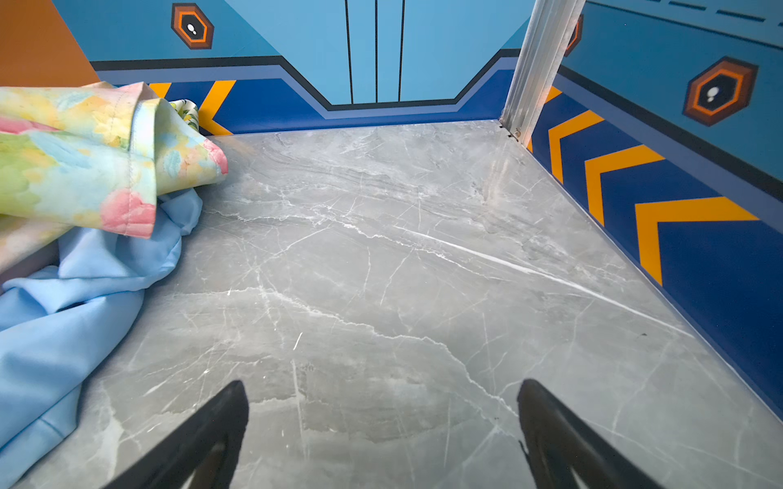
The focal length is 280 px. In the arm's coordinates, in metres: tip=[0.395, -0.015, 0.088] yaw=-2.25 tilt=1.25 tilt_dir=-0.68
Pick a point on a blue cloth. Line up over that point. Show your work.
Blue cloth: pixel (69, 309)
Going straight down, the gripper lands at: (378, 444)
Error right in the image ≈ -0.175 m
Error up in the image ≈ 0.053 m
Image right, in the arm's axes = (cos(yaw), sin(yaw)) = (cos(-2.25), sin(-2.25)) = (-0.628, -0.778)
Image up, in the arm's axes = (-sin(yaw), cos(yaw)) = (0.778, -0.628)
Move = error right × image right + error up × image up = -0.175 × (-0.628, -0.778) + 0.053 × (0.778, -0.628) = (0.151, 0.103) m
New position = tip + move = (0.395, -0.015) + (0.151, 0.103) = (0.546, 0.088) m
Distance to move = √(0.151² + 0.103²) = 0.183 m
Lined up before the move (within 0.02 m)? 0.183 ≥ 0.02, so no
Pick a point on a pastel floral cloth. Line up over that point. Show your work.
Pastel floral cloth: pixel (99, 148)
Going straight down, the gripper lands at: (378, 444)
Error right in the image ≈ -0.157 m
Error up in the image ≈ 0.111 m
Image right, in the arm's axes = (cos(yaw), sin(yaw)) = (cos(-2.25), sin(-2.25)) = (-0.628, -0.778)
Image up, in the arm's axes = (-sin(yaw), cos(yaw)) = (0.778, -0.628)
Move = error right × image right + error up × image up = -0.157 × (-0.628, -0.778) + 0.111 × (0.778, -0.628) = (0.185, 0.052) m
New position = tip + move = (0.395, -0.015) + (0.185, 0.052) = (0.580, 0.037) m
Distance to move = √(0.185² + 0.052²) = 0.192 m
Lined up before the move (within 0.02 m)? 0.192 ≥ 0.02, so no
